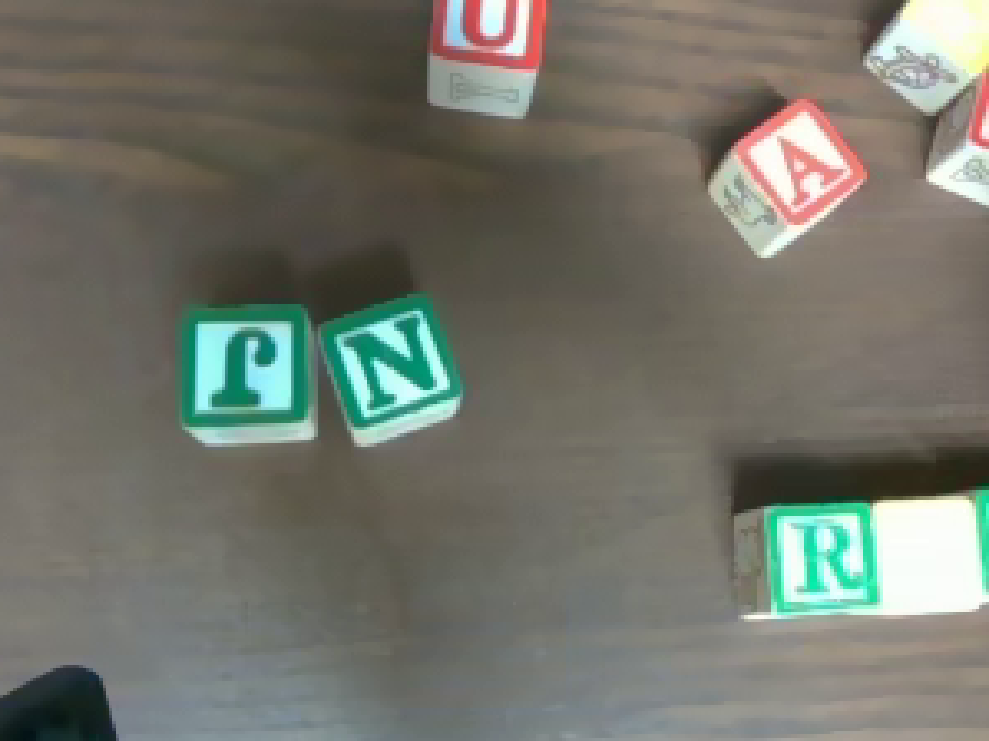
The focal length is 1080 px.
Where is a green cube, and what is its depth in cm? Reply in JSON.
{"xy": [246, 365], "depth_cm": 26.1}
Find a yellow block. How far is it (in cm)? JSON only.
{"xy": [967, 18], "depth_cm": 32.4}
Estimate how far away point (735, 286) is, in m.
0.33
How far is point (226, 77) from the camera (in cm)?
30.7
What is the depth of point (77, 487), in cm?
27.6
